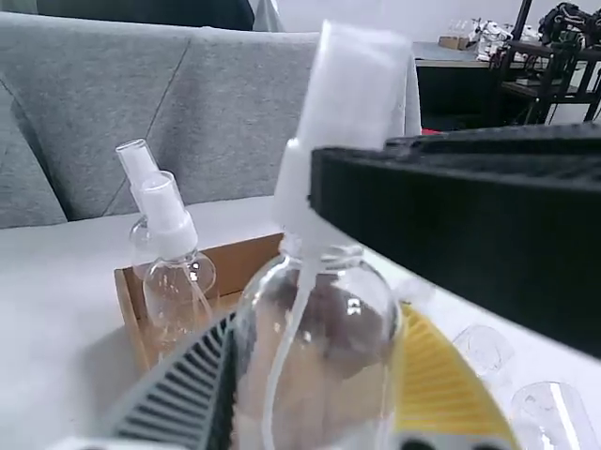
Question: how far is the bottle at (329, 300) from the spot at pixel (347, 320) in real life
Answer: around 0.6 centimeters

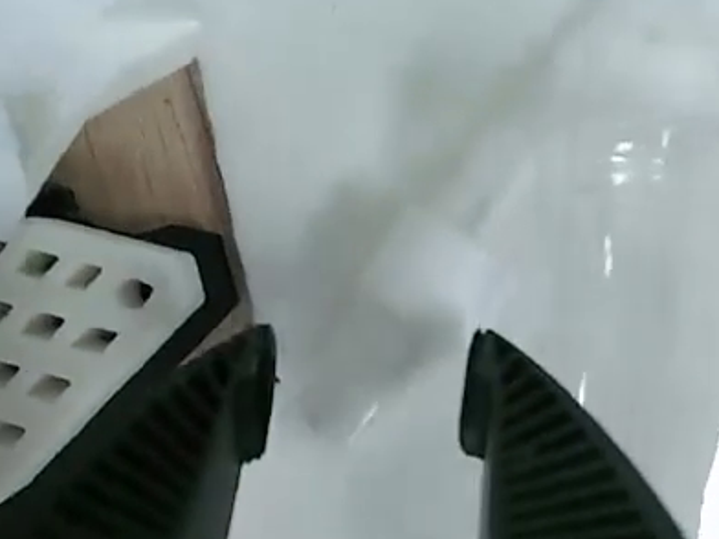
Question: how far is the spot at pixel (362, 495) from the spot at pixel (518, 329) in real life
Answer: around 4.2 centimeters

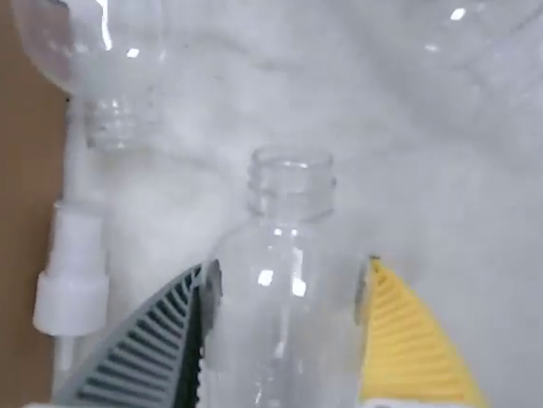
Question: how far is the spot at pixel (201, 328) from the spot at pixel (410, 179) in real life
Answer: around 8.1 centimeters

